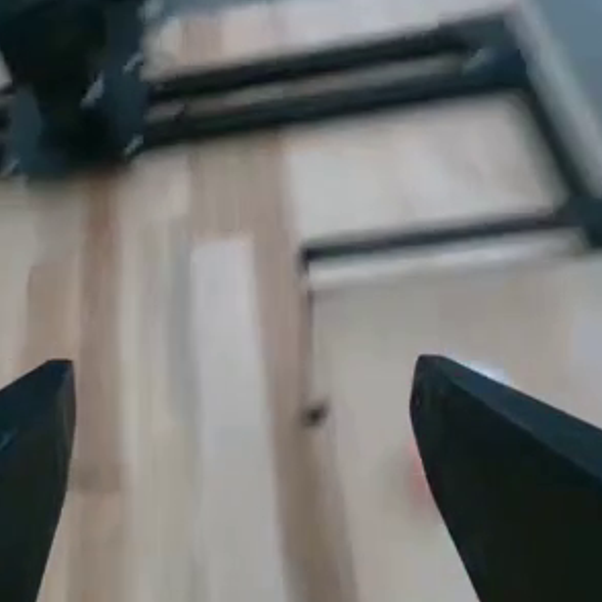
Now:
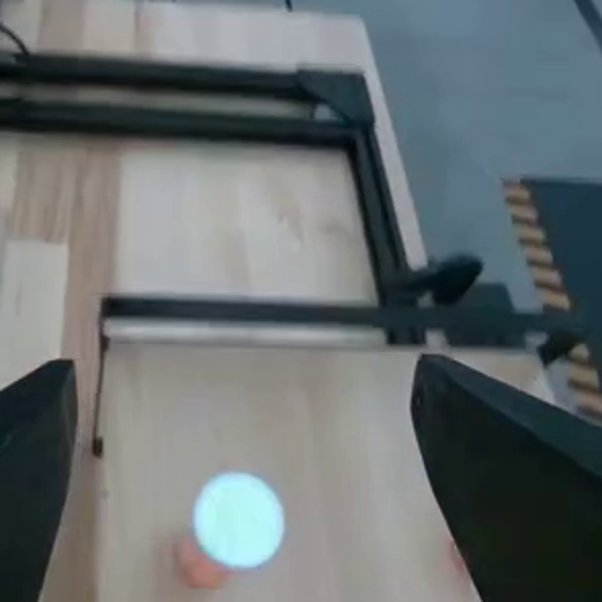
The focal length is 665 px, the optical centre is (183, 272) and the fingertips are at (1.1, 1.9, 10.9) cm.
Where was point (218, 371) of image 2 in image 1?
[422, 306]
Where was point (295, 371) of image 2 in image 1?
[503, 294]
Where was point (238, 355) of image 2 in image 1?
[443, 289]
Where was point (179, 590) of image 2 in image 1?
[421, 502]
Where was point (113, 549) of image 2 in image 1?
[352, 473]
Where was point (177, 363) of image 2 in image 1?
[383, 306]
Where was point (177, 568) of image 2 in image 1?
[414, 480]
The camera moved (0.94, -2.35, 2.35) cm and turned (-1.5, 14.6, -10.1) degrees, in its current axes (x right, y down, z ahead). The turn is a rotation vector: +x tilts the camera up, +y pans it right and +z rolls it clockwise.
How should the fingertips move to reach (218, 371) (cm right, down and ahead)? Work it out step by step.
In image 1: (422, 306)
Lens distortion: small
With the camera's turn undone = (422, 306) rotated by (1.5, -14.6, 10.1) degrees = (236, 312)
Shift in y = 312 - 371 = -59 px
Pixels from centre = 312 - 272 = 40 px
Depth = (focal length * move down - pixels from centre * move ahead) / shift = (665 * (-2.35) - 40 * 2.35) / (-59) = (-1562.75 - 94) / (-59) = -1656.75 / (-59) = 28.1 cm
Right of the camera = (x - centre x) * depth / focal length = (218 - 183) * 28.1 / 665 = 1.5 cm
Down from the camera = (y - centre y) * depth / focal length = (371 - 272) * 28.1 / 665 = 4.2 cm
From the fingertips = (right, down, depth) - fingertips = (1.5, 4.2, 28.1) - (1.1, 1.9, 10.9) = (0.4, 2.3, 17.2) cm
Between the fingers? no
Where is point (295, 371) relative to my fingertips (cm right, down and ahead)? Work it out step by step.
In image 1: (503, 294)
Lens distortion: small
With the camera's turn undone = (503, 294) rotated by (1.5, -14.6, 10.1) degrees = (308, 313)
Shift in y = 313 - 371 = -58 px
Pixels from centre = 313 - 272 = 41 px
Depth = (focal length * move down - pixels from centre * move ahead) / shift = (665 * (-2.35) - 41 * 2.35) / (-58) = (-1562.75 - 96.35) / (-58) = -1659.1 / (-58) = 28.6 cm
Right of the camera = (x - centre x) * depth / focal length = (295 - 183) * 28.6 / 665 = 4.8 cm
Down from the camera = (y - centre y) * depth / focal length = (371 - 272) * 28.6 / 665 = 4.3 cm
From the fingertips = (right, down, depth) - fingertips = (4.8, 4.3, 28.6) - (1.1, 1.9, 10.9) = (3.7, 2.4, 17.7) cm
Between the fingers? no
